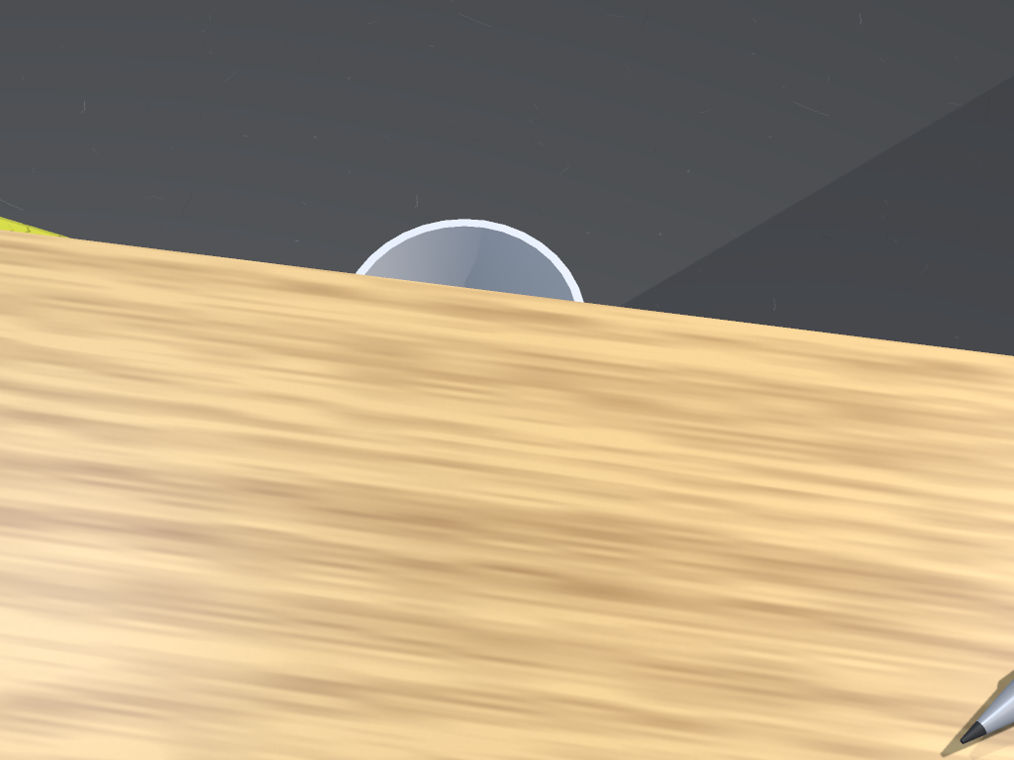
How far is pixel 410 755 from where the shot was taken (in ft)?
0.998

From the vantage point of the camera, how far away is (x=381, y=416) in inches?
13.30

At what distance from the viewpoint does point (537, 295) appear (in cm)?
55.7

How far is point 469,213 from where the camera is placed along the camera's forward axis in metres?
1.417

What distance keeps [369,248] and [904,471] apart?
109.9 centimetres

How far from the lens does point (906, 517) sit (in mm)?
326

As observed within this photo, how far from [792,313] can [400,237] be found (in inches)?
34.50

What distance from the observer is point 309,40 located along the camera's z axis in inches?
59.40

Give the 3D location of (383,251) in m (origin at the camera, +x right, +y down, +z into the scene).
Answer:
(-0.043, -0.045, 0.538)

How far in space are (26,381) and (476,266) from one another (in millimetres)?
242

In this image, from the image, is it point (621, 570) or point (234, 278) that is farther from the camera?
point (234, 278)

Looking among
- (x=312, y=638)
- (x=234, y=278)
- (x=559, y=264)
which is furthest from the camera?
(x=559, y=264)

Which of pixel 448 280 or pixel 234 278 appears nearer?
pixel 234 278

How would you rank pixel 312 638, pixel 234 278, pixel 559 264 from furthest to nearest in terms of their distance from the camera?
1. pixel 559 264
2. pixel 234 278
3. pixel 312 638

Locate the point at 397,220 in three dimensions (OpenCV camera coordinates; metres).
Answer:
(-0.101, -0.147, 1.414)

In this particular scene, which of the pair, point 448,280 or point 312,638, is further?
point 448,280

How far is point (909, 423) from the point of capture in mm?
336

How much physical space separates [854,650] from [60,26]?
1.372 m

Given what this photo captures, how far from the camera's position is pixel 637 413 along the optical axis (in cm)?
33.8

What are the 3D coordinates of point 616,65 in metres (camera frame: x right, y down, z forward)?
(0.106, -0.306, 1.492)

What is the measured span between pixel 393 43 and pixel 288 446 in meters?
1.223

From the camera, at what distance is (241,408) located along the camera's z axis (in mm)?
339

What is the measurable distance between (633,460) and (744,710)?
0.058 meters
